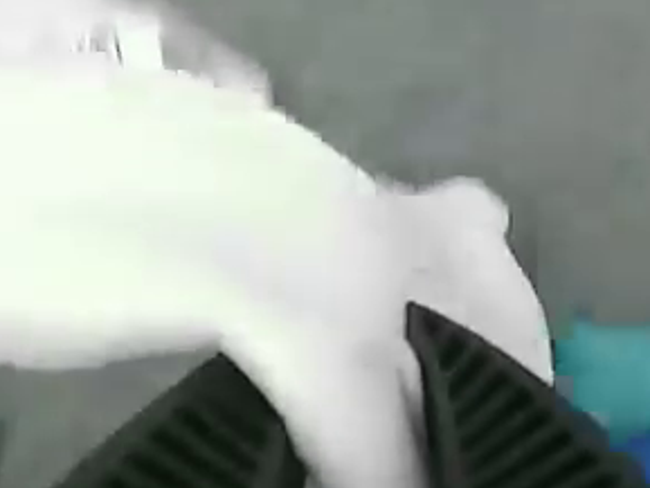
<question>Depth reading at the surface at [212, 435]? A rough figure will do. Say it as you would aloud.</question>
<answer>One hundred nine millimetres.</answer>
<question>Say which is nearer to the lens: the surface at [552, 437] or the surface at [376, 55].</question>
<answer>The surface at [552, 437].</answer>
<question>For my depth test, please say which of the surface at [590, 394] and the surface at [491, 156] is the farther object.</question>
<answer>The surface at [491, 156].</answer>
<question>Depth to the surface at [414, 169], please. A rough figure will do. Say it as you would aloud.</question>
<answer>Three hundred forty-six millimetres.</answer>
<question>what is distance of the surface at [390, 149] to the camera
A rough figure will do. Say it as you would aloud.</question>
<answer>Three hundred forty-seven millimetres.</answer>
<question>Give me the direct distance from the surface at [552, 437] to the surface at [390, 149]. A rough figure will do. Say it as you would aloud.</question>
<answer>Two hundred forty-eight millimetres.</answer>
<question>Judging from the image, how far is the surface at [212, 435] from the surface at [590, 394]? A rough figure will do. Say it as you would aloud.</question>
<answer>Two hundred two millimetres.</answer>
